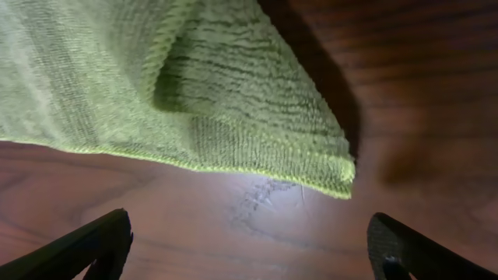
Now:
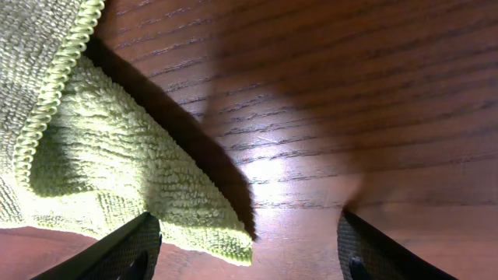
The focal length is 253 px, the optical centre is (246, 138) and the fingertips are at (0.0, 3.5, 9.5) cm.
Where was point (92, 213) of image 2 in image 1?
[180, 138]
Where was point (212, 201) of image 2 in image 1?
[329, 128]
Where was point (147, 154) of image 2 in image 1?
[269, 71]
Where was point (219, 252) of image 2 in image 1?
[316, 183]
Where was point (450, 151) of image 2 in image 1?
out of view
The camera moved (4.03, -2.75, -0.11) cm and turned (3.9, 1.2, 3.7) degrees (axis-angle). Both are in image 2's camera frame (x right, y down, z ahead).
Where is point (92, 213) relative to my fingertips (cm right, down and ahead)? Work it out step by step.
Same point in image 1: (180, 138)
Lens distortion: small
With the camera's turn undone = (180, 138) rotated by (-3.9, -1.2, -3.7) degrees = (175, 160)
Shift in x = 175 - 92 = 83 px
Pixels from centre = 175 - 246 = -71 px
Depth = (focal length × move right - pixels from centre × move ahead) / shift = (253 × 4.03 - (-71) × (-0.11)) / 83 = (1019.59 - 7.81) / 83 = 1011.78 / 83 = 12.2 cm
Right of the camera = (x - centre x) × depth / focal length = (92 - 246) × 12.2 / 253 = -7.4 cm
Down from the camera = (y - centre y) × depth / focal length = (213 - 138) × 12.2 / 253 = 3.6 cm
Offset = (right, down, depth) - fingertips = (-7.4, 3.6, 12.2) - (0.0, 3.5, 9.5) = (-7.4, 0.1, 2.7) cm
Is that point where the fingertips would close? no
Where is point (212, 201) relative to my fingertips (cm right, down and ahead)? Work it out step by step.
Same point in image 1: (329, 128)
Lens distortion: small
With the camera's turn undone = (329, 128) rotated by (-3.9, -1.2, -3.7) degrees = (323, 140)
Shift in x = 323 - 212 = 111 px
Pixels from centre = 323 - 246 = 77 px
Depth = (focal length × move right - pixels from centre × move ahead) / shift = (253 × 4.03 - 77 × (-0.11)) / 111 = (1019.59 - (-8.47)) / 111 = 1028.06 / 111 = 9.3 cm
Right of the camera = (x - centre x) × depth / focal length = (212 - 246) × 9.3 / 253 = -1.2 cm
Down from the camera = (y - centre y) × depth / focal length = (201 - 138) × 9.3 / 253 = 2.3 cm
Offset = (right, down, depth) - fingertips = (-1.2, 2.3, 9.3) - (0.0, 3.5, 9.5) = (-1.2, -1.2, -0.2) cm
Is that point where the fingertips would close? maybe
